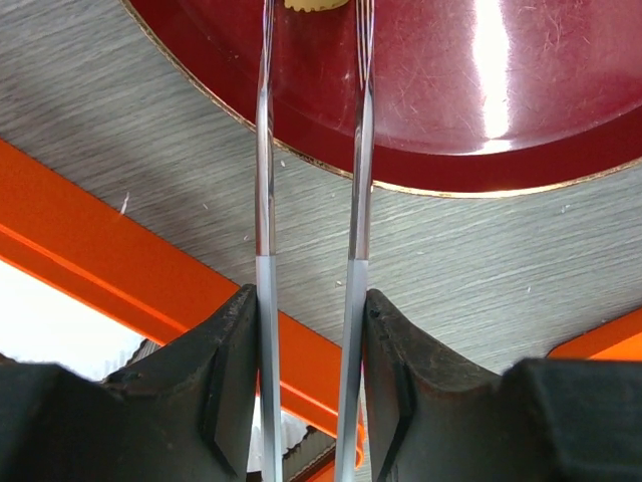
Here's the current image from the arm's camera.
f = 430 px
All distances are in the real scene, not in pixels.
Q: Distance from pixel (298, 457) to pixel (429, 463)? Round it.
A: Just about 20cm.
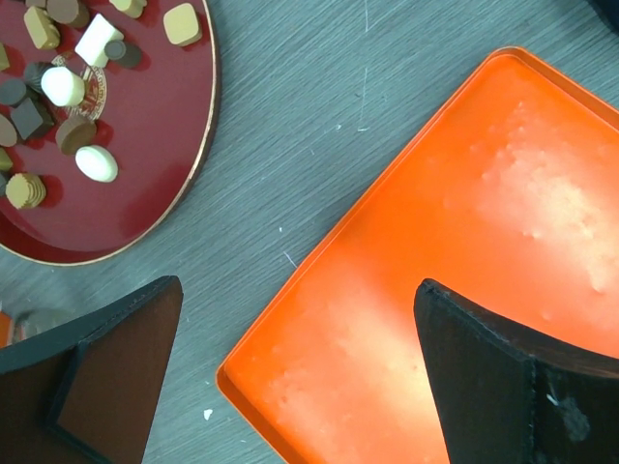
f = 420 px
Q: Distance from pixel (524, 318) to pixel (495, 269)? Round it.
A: Just about 4cm.
